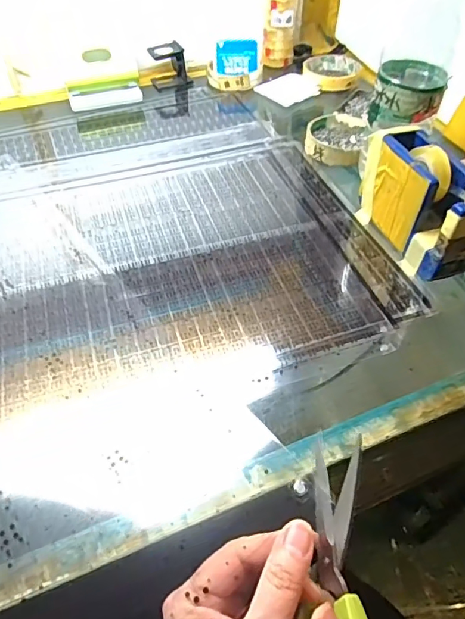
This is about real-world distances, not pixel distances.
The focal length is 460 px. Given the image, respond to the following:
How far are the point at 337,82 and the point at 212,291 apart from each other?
448 millimetres

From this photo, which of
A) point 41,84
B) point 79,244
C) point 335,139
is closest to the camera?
point 79,244

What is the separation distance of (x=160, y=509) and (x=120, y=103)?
0.57 meters

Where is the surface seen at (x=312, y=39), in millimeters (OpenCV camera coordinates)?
(138, -470, 793)

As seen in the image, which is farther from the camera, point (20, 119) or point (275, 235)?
point (20, 119)

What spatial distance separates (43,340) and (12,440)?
85 mm

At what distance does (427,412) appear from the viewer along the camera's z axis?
0.33m

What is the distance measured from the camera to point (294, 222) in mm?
461

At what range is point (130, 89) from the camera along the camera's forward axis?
25.71 inches

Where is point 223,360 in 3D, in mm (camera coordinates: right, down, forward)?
(-7, 39, 345)

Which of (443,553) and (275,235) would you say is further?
(443,553)

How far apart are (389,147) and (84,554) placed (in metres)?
0.39

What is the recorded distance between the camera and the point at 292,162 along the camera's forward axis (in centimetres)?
54.0

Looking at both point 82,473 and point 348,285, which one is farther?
point 348,285

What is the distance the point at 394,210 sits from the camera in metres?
0.42

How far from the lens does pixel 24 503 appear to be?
27.9 cm

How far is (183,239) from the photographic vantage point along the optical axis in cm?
44.4

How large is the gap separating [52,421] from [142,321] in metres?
0.10

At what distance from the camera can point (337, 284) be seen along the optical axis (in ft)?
1.32

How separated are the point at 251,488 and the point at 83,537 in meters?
0.10

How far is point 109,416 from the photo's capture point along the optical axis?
0.32 meters

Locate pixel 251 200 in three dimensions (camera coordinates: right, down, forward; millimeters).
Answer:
(21, -117, 487)

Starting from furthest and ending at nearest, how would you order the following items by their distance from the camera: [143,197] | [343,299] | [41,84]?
[41,84]
[143,197]
[343,299]
